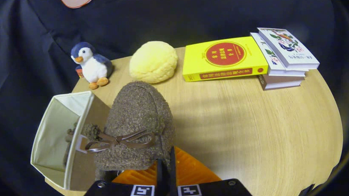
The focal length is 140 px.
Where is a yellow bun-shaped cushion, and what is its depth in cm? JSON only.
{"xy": [153, 62], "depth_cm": 42.3}
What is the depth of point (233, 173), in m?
0.245
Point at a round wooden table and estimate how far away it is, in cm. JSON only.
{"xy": [257, 133], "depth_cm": 28.3}
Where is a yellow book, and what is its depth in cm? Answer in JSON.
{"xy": [223, 58], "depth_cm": 41.4}
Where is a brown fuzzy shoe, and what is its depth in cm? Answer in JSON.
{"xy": [138, 120], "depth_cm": 13.9}
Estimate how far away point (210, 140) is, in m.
0.318
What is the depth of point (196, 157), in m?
0.302
